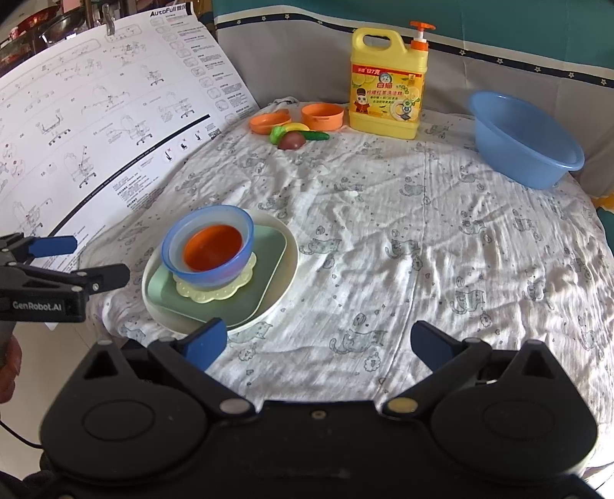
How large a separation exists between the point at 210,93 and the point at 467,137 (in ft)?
2.121

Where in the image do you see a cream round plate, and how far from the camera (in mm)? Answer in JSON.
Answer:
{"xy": [285, 279], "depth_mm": 286}

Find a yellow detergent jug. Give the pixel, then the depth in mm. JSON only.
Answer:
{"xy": [388, 80], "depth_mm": 462}

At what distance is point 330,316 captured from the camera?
28.0 cm

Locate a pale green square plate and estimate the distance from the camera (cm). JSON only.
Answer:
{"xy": [269, 268], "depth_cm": 30.3}

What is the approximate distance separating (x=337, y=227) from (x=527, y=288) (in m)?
0.261

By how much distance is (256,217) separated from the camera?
36.2 centimetres

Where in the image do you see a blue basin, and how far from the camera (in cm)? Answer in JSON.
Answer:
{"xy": [526, 139], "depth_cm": 50.7}

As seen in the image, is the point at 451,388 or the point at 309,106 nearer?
the point at 451,388

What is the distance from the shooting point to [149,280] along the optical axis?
29.2 cm

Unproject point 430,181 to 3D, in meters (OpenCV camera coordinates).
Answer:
(0.186, -0.120, 0.437)

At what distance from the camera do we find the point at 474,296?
0.286 metres

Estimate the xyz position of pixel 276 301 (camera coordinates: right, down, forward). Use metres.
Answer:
(-0.039, 0.045, 0.266)

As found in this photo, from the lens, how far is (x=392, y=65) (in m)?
0.437

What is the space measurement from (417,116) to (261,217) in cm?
38.4

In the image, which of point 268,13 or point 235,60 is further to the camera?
point 235,60

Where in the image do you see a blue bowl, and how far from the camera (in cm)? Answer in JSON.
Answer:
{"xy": [209, 222], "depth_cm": 30.8}

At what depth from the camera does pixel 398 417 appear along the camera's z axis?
0.052 meters

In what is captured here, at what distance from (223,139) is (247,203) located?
0.966ft

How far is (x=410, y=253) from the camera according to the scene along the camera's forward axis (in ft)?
1.090

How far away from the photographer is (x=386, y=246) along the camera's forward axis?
34.0cm

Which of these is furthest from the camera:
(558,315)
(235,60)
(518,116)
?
(235,60)

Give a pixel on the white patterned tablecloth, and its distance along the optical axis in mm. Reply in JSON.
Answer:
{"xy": [422, 230], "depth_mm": 361}
